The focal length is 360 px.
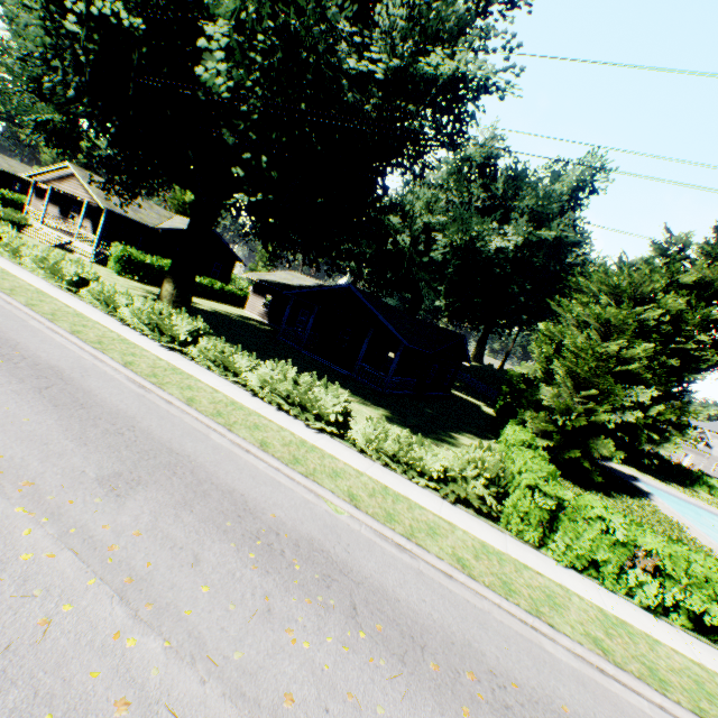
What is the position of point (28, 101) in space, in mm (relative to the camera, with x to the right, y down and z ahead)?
(-15271, -11901, 16594)

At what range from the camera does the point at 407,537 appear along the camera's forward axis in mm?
7637

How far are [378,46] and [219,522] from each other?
16.3 metres

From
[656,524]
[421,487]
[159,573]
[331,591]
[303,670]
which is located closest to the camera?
[303,670]

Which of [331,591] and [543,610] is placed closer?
[331,591]

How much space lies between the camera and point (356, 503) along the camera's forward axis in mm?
8203

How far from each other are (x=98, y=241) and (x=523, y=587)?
3494cm

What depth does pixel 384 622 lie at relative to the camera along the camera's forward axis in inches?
211

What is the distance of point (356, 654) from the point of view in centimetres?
466

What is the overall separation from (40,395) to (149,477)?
138 inches

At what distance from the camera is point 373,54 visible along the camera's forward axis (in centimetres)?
1302

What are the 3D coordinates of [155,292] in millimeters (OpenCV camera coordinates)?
(-15314, -5020, 27000)

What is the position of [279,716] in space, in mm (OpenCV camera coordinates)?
(-808, 3649, 3666)

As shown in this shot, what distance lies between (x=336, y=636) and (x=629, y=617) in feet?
24.4

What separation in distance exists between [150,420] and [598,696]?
9.87 metres

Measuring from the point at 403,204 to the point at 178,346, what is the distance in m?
29.6

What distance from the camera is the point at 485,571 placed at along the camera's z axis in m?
7.54

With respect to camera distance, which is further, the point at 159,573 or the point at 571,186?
the point at 571,186

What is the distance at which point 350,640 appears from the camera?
4844 millimetres

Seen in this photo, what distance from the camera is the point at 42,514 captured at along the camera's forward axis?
191 inches

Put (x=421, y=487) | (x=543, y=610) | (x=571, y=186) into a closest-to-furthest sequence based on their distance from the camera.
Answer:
(x=543, y=610), (x=421, y=487), (x=571, y=186)

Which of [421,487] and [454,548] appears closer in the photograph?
[454,548]

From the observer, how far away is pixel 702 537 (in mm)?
18797
